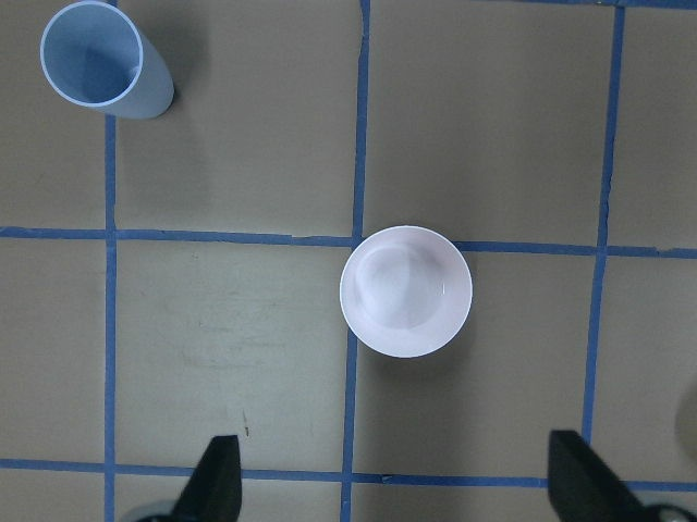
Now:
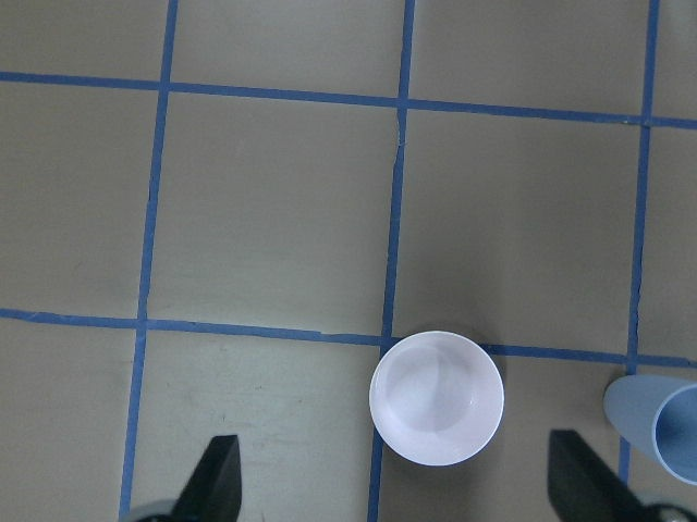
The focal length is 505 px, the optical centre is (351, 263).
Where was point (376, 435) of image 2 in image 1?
[350, 333]
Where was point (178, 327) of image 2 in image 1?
[147, 237]
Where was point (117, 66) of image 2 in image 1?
out of view
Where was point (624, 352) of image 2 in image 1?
[594, 244]
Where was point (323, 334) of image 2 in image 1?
[294, 237]
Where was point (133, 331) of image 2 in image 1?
[103, 241]
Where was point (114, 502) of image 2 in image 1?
[100, 408]
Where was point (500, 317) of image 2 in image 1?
[470, 213]
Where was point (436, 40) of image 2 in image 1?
out of view
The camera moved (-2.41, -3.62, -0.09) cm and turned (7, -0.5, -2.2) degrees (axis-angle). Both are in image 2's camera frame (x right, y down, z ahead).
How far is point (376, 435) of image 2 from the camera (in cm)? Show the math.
In image 1: (350, 333)
Lens distortion: small
Corrected for the turn = (350, 333) rotated by (-7, 0.5, 2.2) degrees = (350, 397)
Disparity in y = 397 − 435 = -38 px
Pixels from centre = 397 − 263 = 134 px
Depth = (focal length × move down − pixels from centre × move ahead) ÷ disparity = (505 × (-3.62) − 134 × (-0.09)) ÷ (-38) = (-1828.1 − (-12.06)) ÷ (-38) = -1816.04 ÷ (-38) = 47.8 cm
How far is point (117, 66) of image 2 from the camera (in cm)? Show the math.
In image 1: out of view, so can't triangulate
Depth by eye ≈ 50.3 cm
